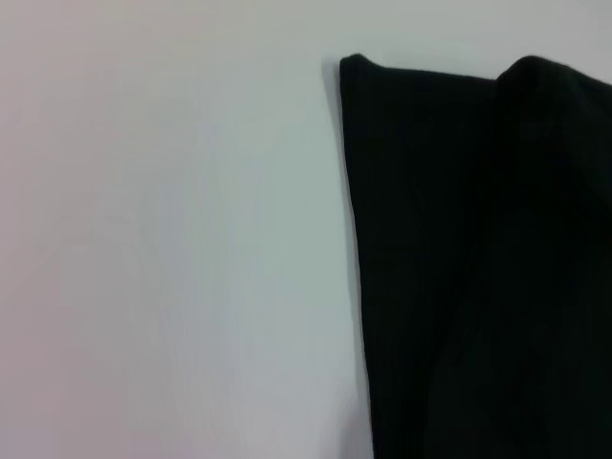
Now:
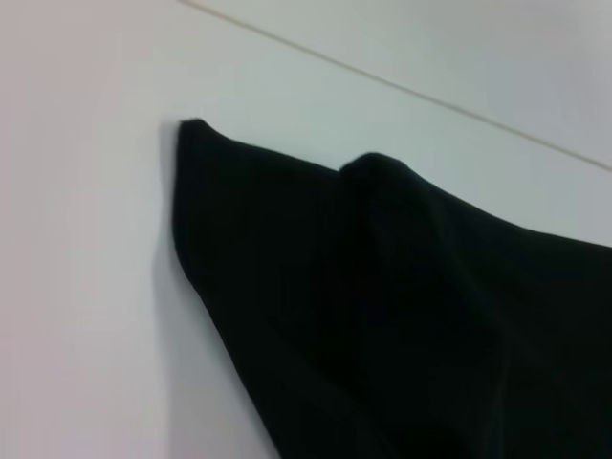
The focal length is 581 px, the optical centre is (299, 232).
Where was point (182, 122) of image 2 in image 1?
[343, 60]
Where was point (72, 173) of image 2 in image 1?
[260, 122]
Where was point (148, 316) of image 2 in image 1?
[340, 235]
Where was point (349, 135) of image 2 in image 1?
[499, 38]
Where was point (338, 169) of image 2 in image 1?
[494, 78]
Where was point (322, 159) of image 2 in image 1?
[474, 68]
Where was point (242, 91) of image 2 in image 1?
[389, 14]
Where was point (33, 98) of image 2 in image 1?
[219, 59]
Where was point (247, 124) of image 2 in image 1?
[398, 47]
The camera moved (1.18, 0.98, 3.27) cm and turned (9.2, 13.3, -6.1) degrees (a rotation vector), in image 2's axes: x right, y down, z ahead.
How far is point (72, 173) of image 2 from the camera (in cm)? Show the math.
In image 1: (260, 122)
Lens distortion: small
Corrected for the turn = (260, 122) rotated by (-9.2, -13.3, 6.1) degrees = (129, 203)
Shift in x = 129 − 72 = 57 px
Pixels from centre = 129 − 299 = -170 px
Depth = (focal length × move right − pixels from centre × move ahead) ÷ shift = (581 × 1.18 − (-170) × 3.27) ÷ 57 = (685.58 − (-555.9)) ÷ 57 = 1241.48 ÷ 57 = 21.8 cm
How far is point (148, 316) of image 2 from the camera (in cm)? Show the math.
In image 1: (340, 235)
Lens distortion: small
Corrected for the turn = (340, 235) rotated by (-9.2, -13.3, 6.1) degrees = (198, 327)
Shift in x = 198 − 148 = 50 px
Pixels from centre = 198 − 299 = -101 px
Depth = (focal length × move right − pixels from centre × move ahead) ÷ shift = (581 × 1.18 − (-101) × 3.27) ÷ 50 = (685.58 − (-330.27)) ÷ 50 = 1015.85 ÷ 50 = 20.3 cm
